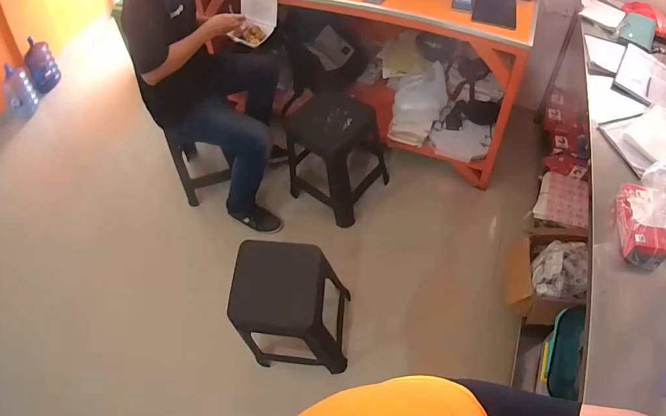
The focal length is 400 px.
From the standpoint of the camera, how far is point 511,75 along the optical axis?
4.210 ft

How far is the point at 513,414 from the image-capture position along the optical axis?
0.353 meters

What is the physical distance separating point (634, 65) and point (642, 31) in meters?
0.261

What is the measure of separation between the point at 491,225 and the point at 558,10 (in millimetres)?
1075

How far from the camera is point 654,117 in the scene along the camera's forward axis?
2.848ft

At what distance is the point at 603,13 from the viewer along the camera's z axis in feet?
4.012

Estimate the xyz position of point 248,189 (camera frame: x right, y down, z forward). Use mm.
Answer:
(-359, -71, 1685)

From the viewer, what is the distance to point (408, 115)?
171.8cm

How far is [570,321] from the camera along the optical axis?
3.287 ft

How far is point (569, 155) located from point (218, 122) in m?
1.556

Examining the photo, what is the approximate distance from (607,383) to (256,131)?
4.631 ft

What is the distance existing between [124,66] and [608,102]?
2468 millimetres

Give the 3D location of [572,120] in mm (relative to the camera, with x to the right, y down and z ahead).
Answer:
(1182, -429, 1715)

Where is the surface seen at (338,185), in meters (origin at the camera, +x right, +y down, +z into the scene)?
(0.022, -0.092, 1.624)

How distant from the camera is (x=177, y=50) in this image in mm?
1202

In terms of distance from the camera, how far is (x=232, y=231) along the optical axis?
1.727 meters

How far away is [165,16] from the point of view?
1.159 meters
